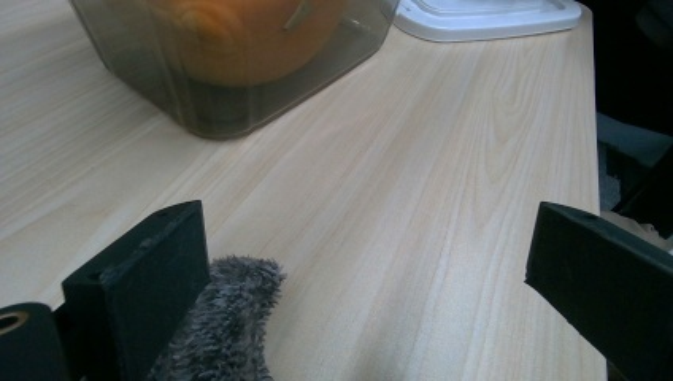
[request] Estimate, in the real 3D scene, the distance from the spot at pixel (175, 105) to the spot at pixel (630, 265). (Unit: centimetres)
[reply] About 20.7 centimetres
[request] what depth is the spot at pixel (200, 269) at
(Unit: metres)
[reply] About 0.087 metres
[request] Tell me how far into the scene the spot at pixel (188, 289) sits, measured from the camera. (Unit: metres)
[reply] About 0.080 metres
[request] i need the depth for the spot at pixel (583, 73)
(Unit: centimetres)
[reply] About 32.4 centimetres
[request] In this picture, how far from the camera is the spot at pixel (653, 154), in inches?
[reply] About 52.1 inches
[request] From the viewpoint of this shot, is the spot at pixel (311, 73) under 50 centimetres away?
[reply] Yes
